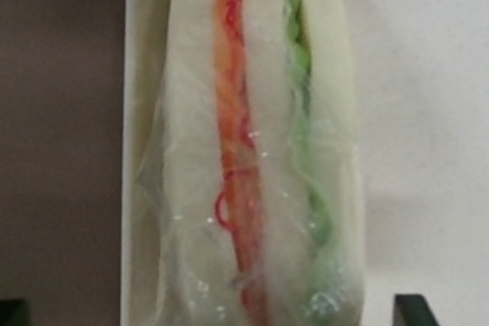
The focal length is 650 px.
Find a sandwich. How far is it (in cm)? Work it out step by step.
Position in the image: (259, 281)
Endpoints: (162, 220), (361, 213)
Span in the image = √((361 − 162)² + (220 − 213)²) = 199 px
True span ≈ 4.8 cm
Distance = focal length × true span / span in the image = 650 × 4.8 / 199 = 15.7 cm
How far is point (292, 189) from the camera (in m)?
0.154
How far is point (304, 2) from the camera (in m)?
0.179
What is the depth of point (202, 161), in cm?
15.4
